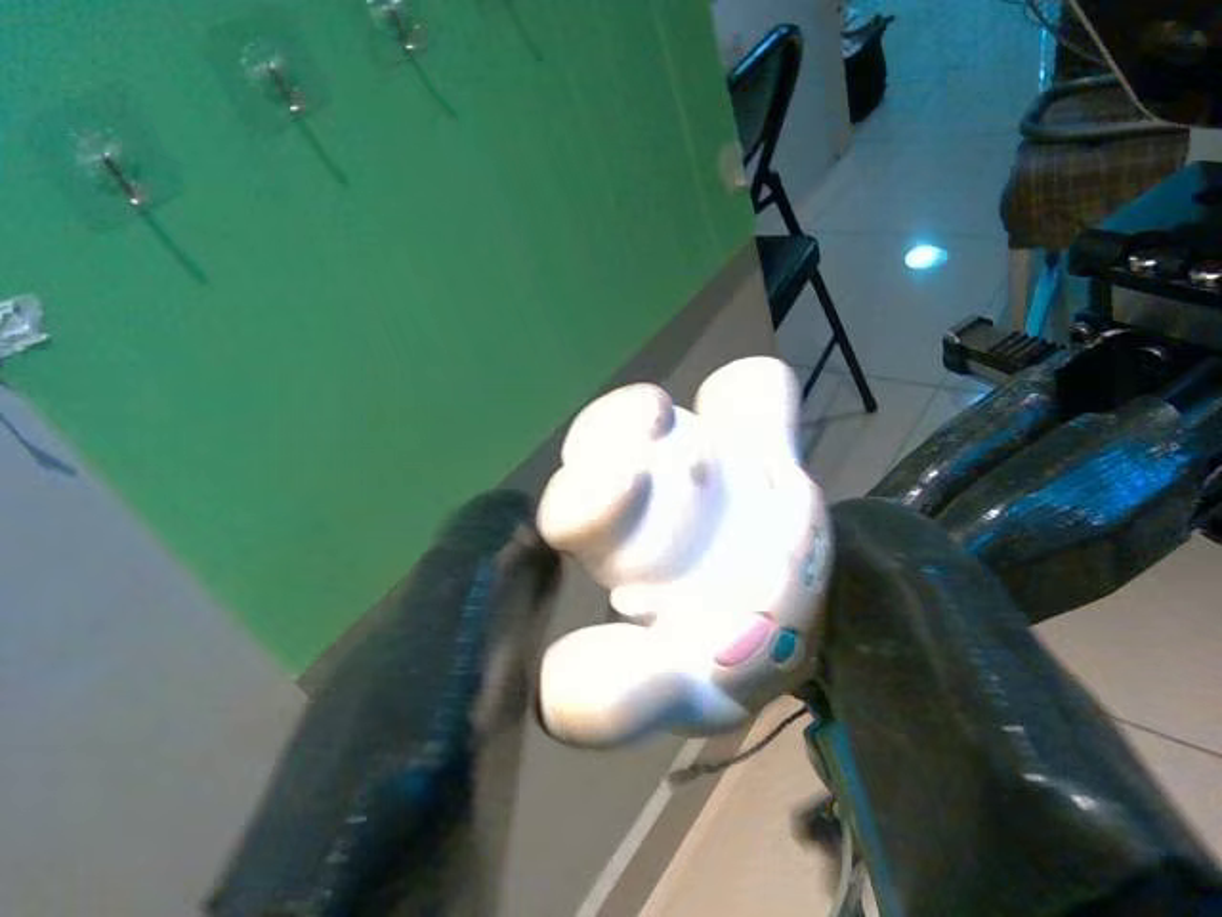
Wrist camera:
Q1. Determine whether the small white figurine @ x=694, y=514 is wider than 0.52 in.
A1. yes

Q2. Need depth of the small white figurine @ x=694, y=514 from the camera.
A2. 8.5 cm

